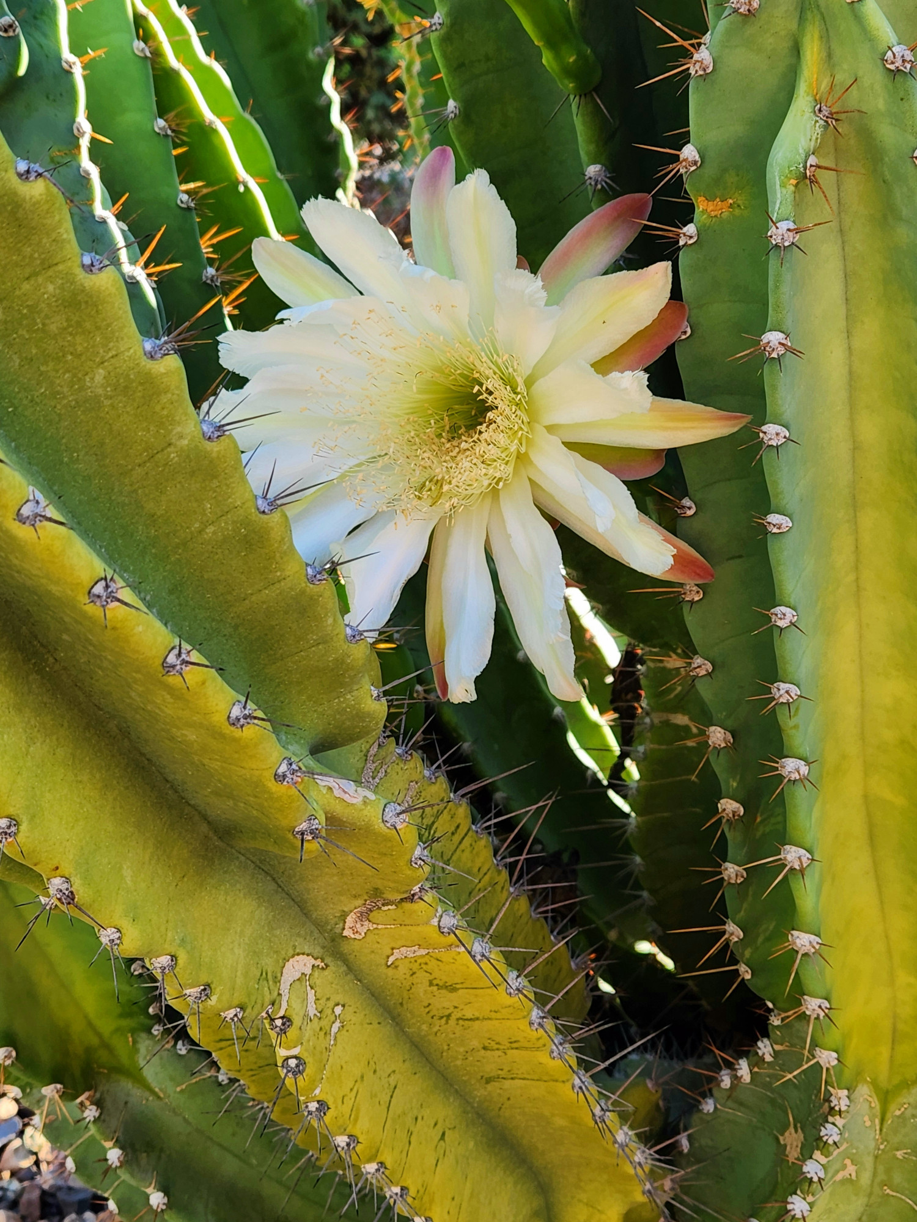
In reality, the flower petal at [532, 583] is 16 mm wide.
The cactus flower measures 151 mm across.
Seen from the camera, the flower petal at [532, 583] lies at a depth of 436 mm.
